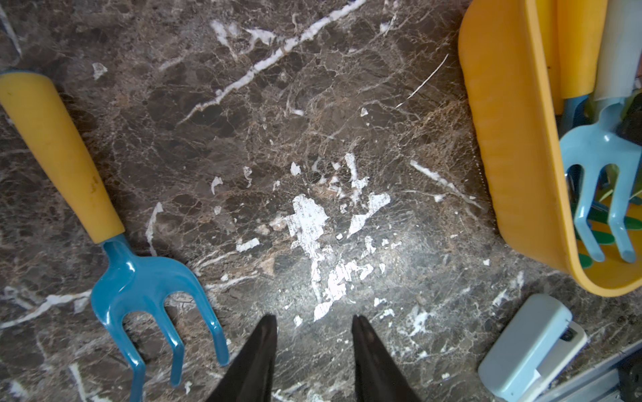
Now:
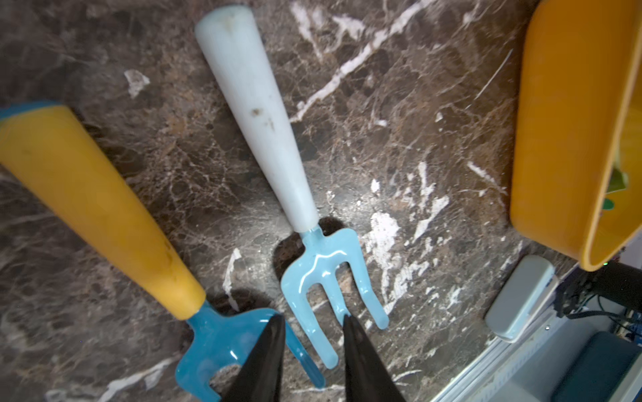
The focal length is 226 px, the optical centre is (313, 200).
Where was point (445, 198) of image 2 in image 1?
[385, 196]
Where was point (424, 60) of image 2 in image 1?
[340, 61]
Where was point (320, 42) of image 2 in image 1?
[235, 46]
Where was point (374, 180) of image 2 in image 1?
[294, 163]
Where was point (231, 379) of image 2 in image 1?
[146, 331]
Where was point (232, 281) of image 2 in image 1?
[154, 232]
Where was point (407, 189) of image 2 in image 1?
[333, 178]
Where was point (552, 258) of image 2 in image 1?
[592, 313]
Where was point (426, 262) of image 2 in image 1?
[370, 266]
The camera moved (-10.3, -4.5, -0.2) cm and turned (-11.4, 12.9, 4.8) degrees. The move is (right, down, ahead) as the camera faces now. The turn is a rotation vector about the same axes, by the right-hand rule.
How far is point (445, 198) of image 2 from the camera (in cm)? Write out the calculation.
Match in image 1: (385, 196)
Lens distortion: small
With the camera's turn undone = (385, 196) rotated by (11.4, -12.9, -4.8) degrees = (330, 147)
Shift in x = 330 − 445 = -115 px
Pixels from centre = 330 − 313 = 17 px
Depth = (focal length × move right − pixels from centre × move ahead) / shift = (226 × (-10.3) − 17 × (-0.2)) / (-115) = (-2327.8 − (-3.4)) / (-115) = -2324.4 / (-115) = 20.2 cm
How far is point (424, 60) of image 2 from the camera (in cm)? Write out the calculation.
Match in image 1: (340, 61)
Lens distortion: small, but non-square pixels can throw off triangulation
Depth by eye ≈ 15.4 cm
